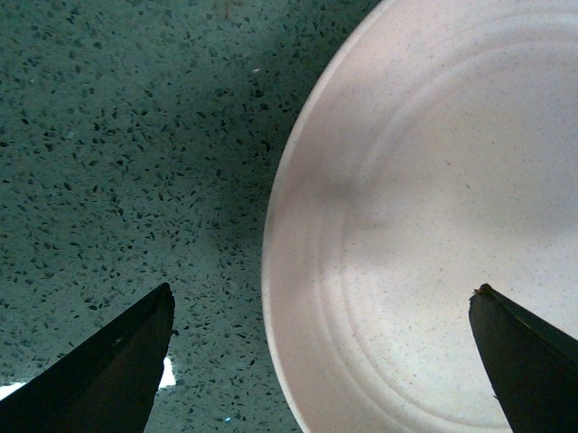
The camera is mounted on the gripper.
The picture puts the counter at x=109, y=135 at a depth of twelve centimetres.
distance from the counter at x=109, y=135 to the pink plate at x=434, y=225 is roughly twelve centimetres
The 3D distance between the surface at x=20, y=82 and the surface at x=191, y=322 comes to ten centimetres.
The z-distance from the camera to the surface at x=191, y=322 is thirteen centimetres.
The real-world distance between the surface at x=157, y=40 and the surface at x=486, y=26 is approximately twelve centimetres.
